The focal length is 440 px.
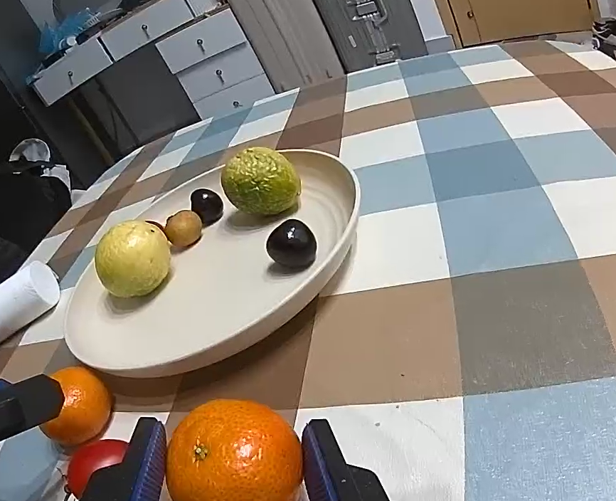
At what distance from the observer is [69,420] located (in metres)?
0.172

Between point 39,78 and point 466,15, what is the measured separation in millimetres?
2050

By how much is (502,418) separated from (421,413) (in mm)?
30

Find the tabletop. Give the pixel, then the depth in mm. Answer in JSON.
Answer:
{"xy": [533, 295], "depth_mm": 170}

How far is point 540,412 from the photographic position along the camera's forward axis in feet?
0.423

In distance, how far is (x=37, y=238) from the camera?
0.687 metres

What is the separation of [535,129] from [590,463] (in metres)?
0.238

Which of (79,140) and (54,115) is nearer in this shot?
(54,115)

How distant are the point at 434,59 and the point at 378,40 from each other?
4.060ft

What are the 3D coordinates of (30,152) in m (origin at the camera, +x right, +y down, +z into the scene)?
(-0.738, -0.302, 1.007)

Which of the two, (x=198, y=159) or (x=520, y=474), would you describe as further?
(x=198, y=159)

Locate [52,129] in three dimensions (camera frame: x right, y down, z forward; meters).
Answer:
(-1.206, -0.648, 1.834)

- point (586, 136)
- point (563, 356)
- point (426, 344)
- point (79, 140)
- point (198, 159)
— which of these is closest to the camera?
point (563, 356)

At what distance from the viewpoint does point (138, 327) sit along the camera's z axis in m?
0.247

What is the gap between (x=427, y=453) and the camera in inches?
5.23

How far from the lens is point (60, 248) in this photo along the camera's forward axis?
0.439 metres

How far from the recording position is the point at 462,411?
5.57 inches

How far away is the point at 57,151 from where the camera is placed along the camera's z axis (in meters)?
1.824

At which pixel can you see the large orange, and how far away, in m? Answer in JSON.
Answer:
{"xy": [235, 466], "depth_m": 0.100}
